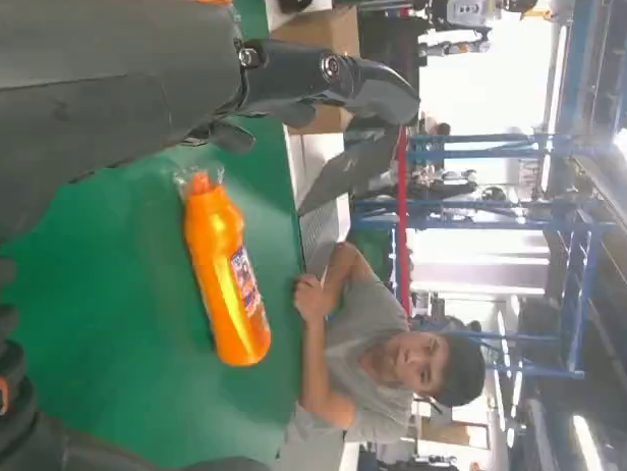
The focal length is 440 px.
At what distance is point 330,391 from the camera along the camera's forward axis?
98.6 cm

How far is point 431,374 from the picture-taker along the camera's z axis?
87.7 centimetres

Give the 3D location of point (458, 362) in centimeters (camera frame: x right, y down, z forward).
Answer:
(28.4, 24.8, 86.3)

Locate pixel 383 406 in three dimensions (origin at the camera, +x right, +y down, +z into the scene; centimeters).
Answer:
(15.8, 38.6, 99.8)

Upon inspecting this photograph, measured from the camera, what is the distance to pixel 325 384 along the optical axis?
0.966m

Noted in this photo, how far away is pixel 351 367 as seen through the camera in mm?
1010

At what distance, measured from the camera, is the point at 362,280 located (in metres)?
1.153

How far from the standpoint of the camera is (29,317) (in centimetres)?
32.2

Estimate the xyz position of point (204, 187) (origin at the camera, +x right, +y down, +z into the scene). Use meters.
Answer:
(-0.124, -0.055, 0.498)

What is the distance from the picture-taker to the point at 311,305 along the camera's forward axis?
3.079ft

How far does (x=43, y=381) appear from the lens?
332 millimetres

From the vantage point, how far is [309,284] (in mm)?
939
